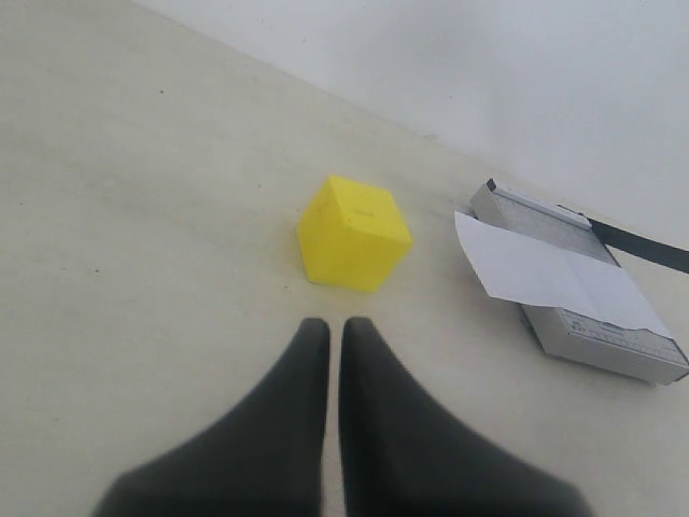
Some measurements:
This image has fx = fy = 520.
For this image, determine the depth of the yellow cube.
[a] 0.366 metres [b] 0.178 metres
a
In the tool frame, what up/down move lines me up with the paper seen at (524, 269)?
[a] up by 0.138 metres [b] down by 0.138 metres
b
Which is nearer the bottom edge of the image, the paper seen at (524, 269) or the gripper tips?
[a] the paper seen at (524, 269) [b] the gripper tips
b
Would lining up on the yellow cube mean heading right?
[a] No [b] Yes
b
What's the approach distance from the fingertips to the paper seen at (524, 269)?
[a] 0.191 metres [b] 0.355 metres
b
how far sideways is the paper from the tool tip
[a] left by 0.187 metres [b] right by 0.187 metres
b
